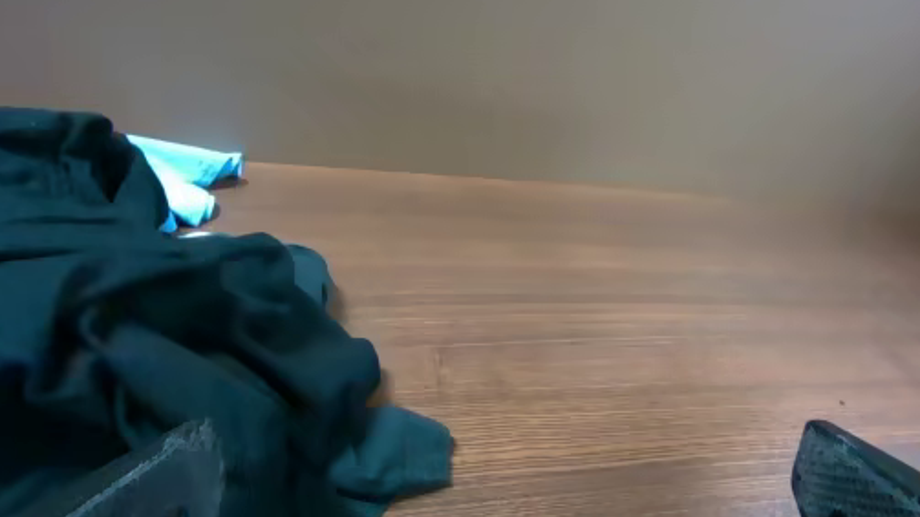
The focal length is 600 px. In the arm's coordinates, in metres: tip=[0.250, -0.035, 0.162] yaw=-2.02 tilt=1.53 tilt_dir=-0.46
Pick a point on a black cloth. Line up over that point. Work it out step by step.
Black cloth: pixel (128, 366)
Where the gripper would land: below the picture
Gap right in the picture ≈ -0.117 m
Gap up in the picture ≈ 0.086 m
Picture right, in the arm's axes = (cos(yaw), sin(yaw)) = (cos(-2.02), sin(-2.02)) = (-0.434, -0.901)
Picture up, in the arm's axes = (-sin(yaw), cos(yaw)) = (0.901, -0.434)
Move = gap right · picture right + gap up · picture up = -0.117 · (-0.434, -0.901) + 0.086 · (0.901, -0.434) = (0.128, 0.068) m
Target = tip + move = (0.250, -0.035) + (0.128, 0.068) = (0.378, 0.033) m
Distance to move = √(0.128² + 0.068²) = 0.145 m
Lined up before the move (within 0.02 m)? 0.145 ≥ 0.02, so no
